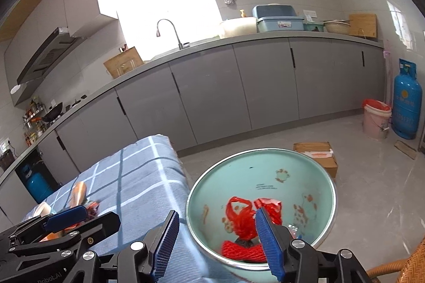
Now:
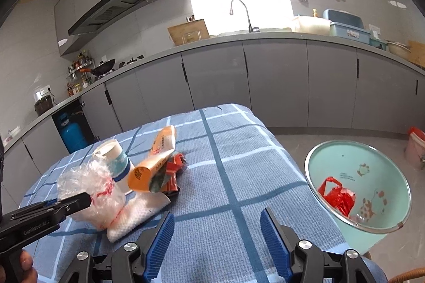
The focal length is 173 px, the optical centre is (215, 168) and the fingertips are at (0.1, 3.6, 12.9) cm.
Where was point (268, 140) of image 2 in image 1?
[161, 174]
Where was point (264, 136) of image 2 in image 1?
[159, 171]
